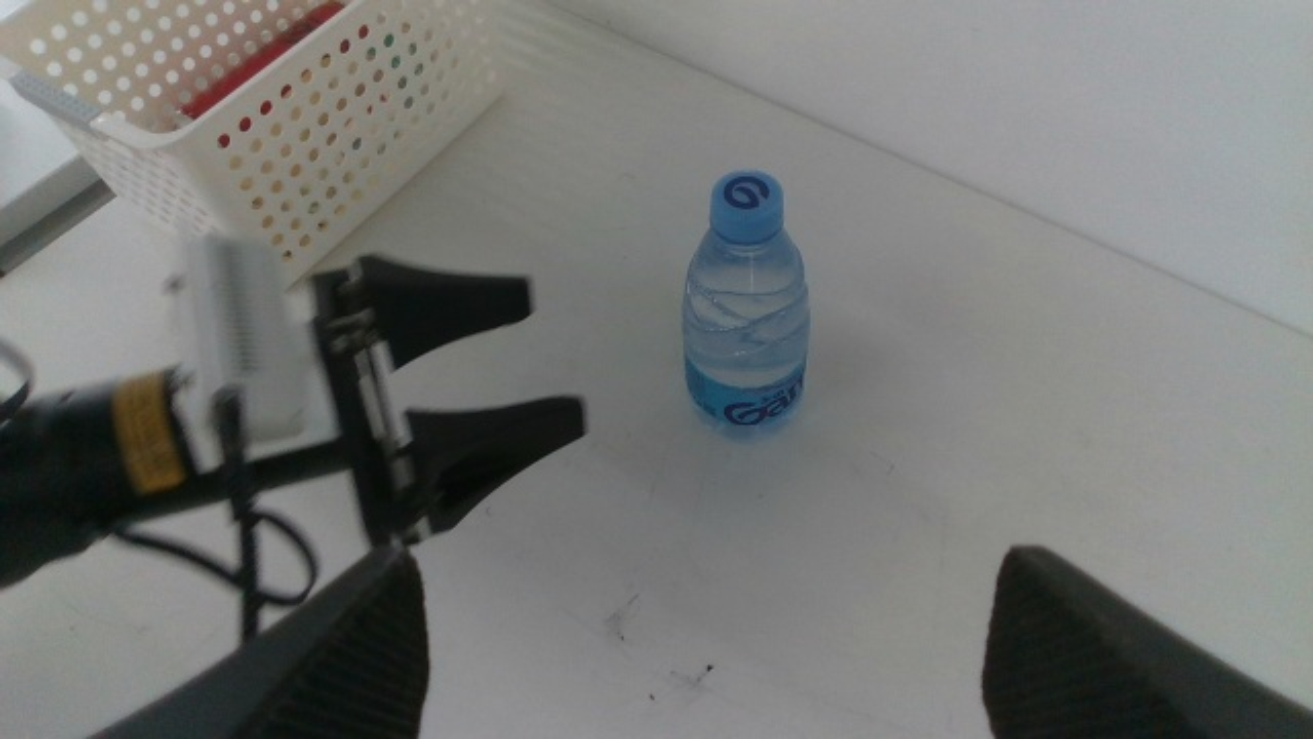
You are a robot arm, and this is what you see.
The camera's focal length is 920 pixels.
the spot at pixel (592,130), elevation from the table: 0.0 cm.
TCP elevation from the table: 33.0 cm.
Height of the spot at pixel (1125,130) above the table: 8.6 cm.
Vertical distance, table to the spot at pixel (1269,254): 4.5 cm.
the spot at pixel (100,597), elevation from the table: 0.0 cm.
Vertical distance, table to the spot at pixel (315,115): 9.6 cm.
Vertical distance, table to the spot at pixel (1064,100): 9.0 cm.
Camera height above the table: 44.6 cm.
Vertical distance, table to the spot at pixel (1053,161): 4.7 cm.
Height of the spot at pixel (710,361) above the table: 7.1 cm.
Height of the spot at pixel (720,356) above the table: 7.8 cm.
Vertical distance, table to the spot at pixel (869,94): 4.0 cm.
